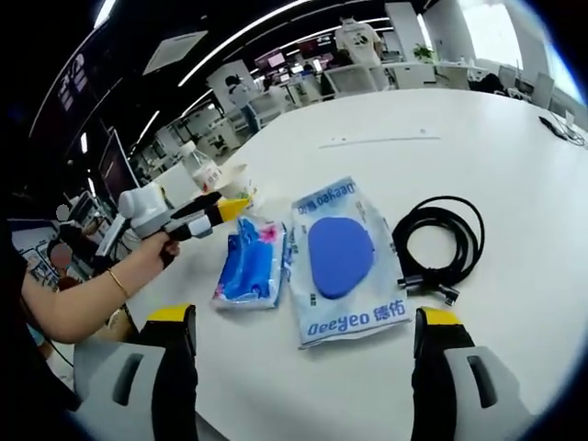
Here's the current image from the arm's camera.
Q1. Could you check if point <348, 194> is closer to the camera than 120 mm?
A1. No

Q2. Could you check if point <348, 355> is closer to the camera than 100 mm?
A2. No

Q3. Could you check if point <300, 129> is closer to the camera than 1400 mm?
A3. Yes

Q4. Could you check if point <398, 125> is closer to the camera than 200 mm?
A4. No

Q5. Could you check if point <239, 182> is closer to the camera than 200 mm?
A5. No

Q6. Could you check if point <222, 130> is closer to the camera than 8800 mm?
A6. Yes

